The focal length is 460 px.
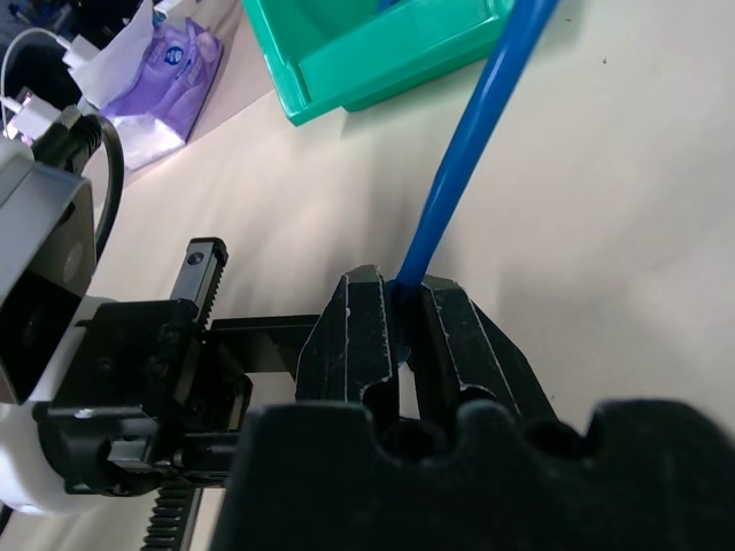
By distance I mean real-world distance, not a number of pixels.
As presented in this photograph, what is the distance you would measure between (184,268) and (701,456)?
14.5 centimetres

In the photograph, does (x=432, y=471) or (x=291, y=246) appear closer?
(x=432, y=471)

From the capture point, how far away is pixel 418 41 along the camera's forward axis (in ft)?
0.591

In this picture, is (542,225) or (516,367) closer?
(516,367)

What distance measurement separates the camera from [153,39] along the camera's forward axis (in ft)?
1.255

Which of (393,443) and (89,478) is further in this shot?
(89,478)

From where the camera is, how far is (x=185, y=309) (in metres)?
0.134

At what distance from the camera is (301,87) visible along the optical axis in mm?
203

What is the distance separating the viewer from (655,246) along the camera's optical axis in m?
0.124

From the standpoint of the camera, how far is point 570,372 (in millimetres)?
120

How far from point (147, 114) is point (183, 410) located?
0.987 ft

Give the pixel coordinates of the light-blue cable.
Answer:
(471, 138)

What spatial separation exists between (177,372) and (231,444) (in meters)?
0.024

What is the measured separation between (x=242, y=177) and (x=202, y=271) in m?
0.145

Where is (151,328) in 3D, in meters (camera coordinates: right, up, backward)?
(-0.059, -0.015, -0.126)

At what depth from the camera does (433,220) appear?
85 millimetres

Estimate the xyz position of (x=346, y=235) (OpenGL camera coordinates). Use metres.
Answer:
(-0.007, 0.017, -0.203)

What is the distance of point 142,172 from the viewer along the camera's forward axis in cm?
39.4
